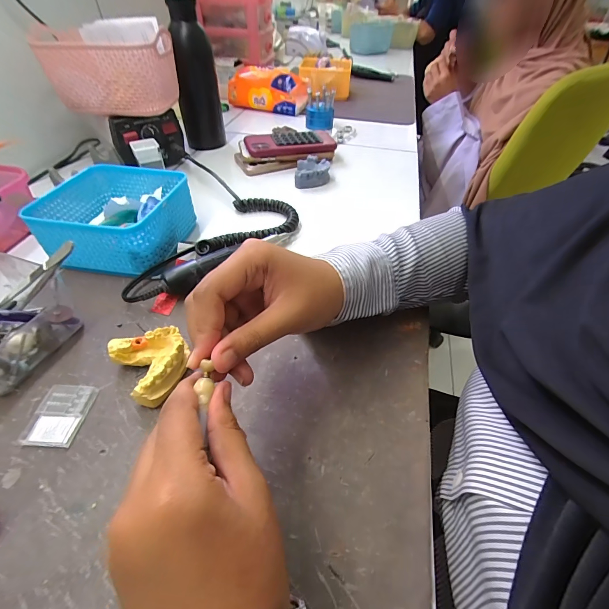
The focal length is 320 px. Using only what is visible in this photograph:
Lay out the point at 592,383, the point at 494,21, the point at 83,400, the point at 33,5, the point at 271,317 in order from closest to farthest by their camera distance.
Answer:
1. the point at 592,383
2. the point at 271,317
3. the point at 83,400
4. the point at 33,5
5. the point at 494,21

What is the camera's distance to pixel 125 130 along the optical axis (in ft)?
1.519

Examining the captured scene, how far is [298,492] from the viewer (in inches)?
8.34

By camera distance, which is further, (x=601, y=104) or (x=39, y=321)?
(x=601, y=104)

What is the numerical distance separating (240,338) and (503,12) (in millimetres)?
1142

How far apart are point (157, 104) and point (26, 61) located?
0.680 feet

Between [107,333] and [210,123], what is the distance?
0.444 meters

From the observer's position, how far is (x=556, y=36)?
2.172ft

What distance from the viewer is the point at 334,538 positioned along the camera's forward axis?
0.195 metres

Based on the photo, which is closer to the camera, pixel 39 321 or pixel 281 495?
pixel 281 495

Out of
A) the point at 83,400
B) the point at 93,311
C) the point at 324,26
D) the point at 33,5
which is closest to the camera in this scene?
the point at 83,400

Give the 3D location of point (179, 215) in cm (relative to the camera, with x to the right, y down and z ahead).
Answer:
(-14.7, -10.4, 37.6)

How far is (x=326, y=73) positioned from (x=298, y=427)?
2.799 feet

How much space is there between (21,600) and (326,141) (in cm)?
60.8

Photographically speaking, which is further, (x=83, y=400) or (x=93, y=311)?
(x=93, y=311)

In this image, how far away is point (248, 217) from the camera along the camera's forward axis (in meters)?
0.446

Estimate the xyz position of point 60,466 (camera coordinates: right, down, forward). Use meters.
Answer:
(-0.166, 0.110, 0.218)

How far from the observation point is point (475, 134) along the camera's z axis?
81.7cm

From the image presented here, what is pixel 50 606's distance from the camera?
0.562 ft

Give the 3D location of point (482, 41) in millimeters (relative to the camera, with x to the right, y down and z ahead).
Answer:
(502, -742, 906)

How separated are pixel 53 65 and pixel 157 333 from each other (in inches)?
16.03

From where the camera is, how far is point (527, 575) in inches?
5.29

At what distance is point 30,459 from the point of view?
221mm
